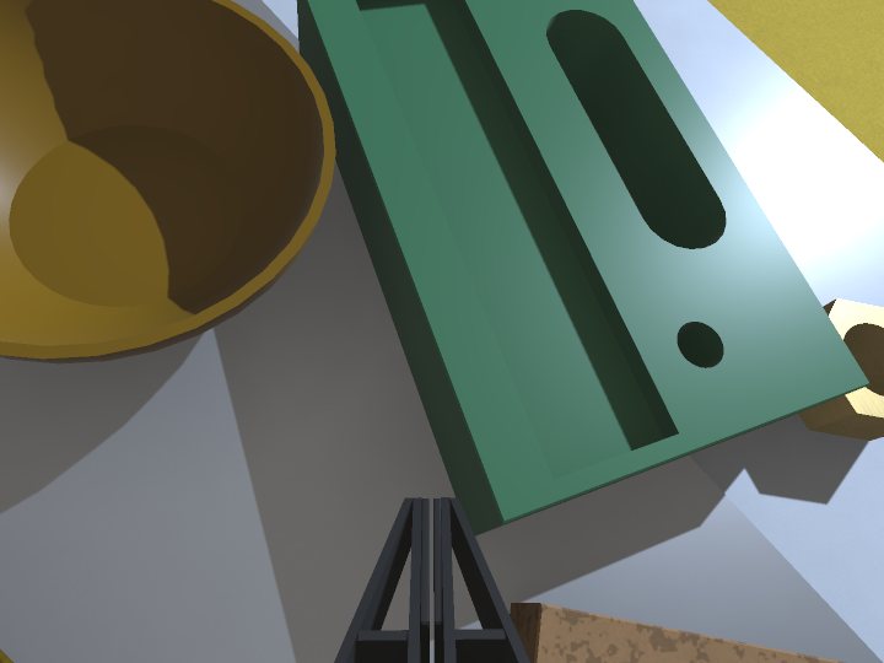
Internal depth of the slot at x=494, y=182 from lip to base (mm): 7
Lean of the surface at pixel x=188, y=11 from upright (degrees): 13
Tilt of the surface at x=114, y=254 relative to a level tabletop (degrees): 0
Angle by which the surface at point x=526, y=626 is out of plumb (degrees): 0
